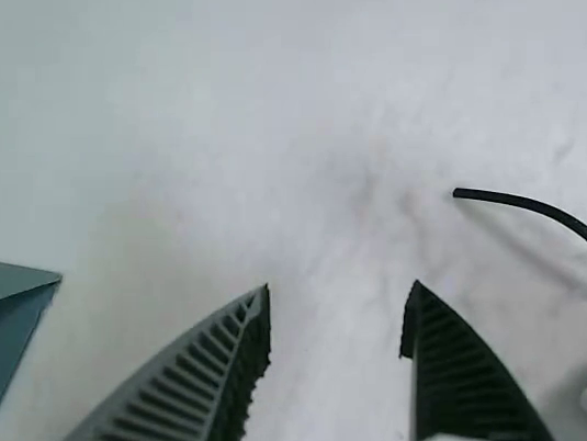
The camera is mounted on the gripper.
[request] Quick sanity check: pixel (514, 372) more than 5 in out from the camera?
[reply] Yes
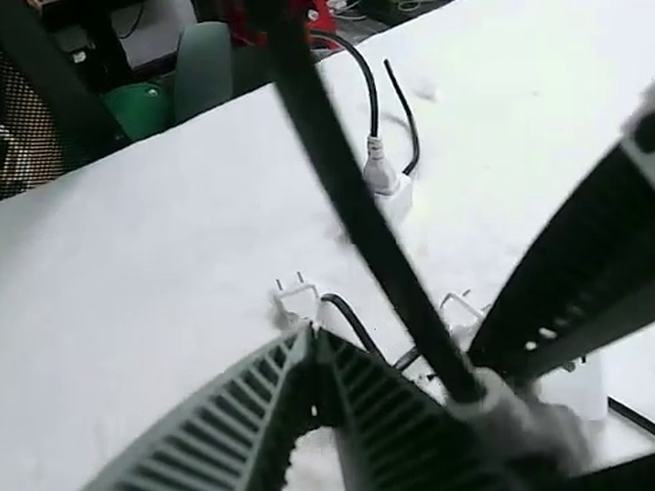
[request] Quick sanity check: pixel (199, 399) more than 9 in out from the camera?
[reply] No
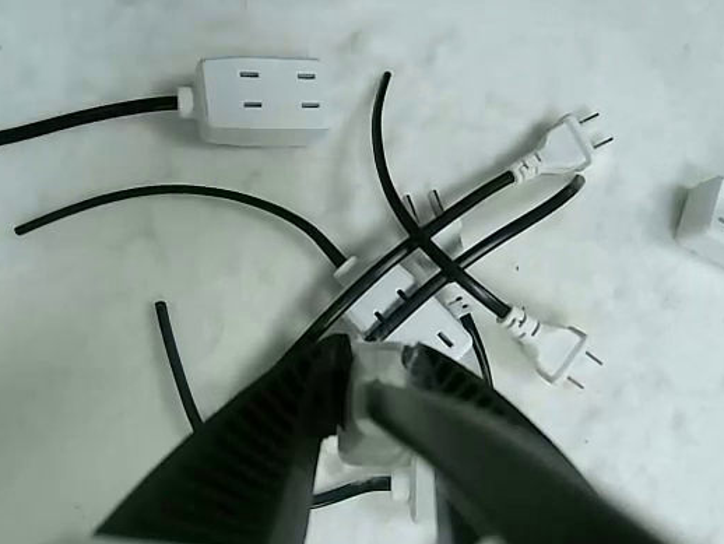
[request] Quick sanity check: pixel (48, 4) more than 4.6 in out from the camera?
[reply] Yes
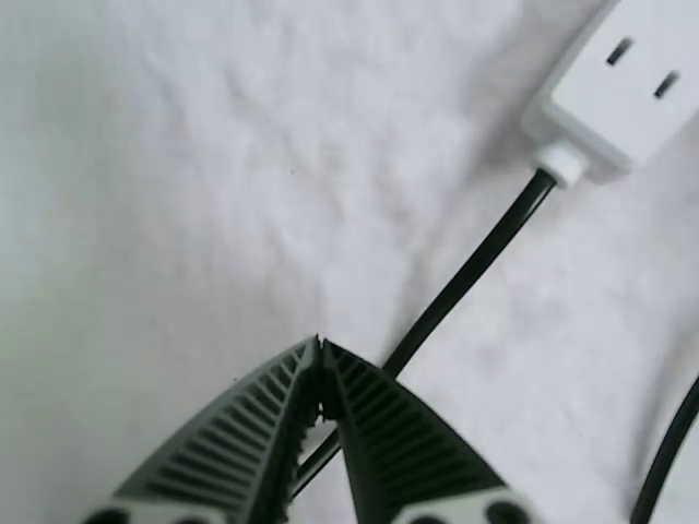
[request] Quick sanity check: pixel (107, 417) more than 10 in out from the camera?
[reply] No
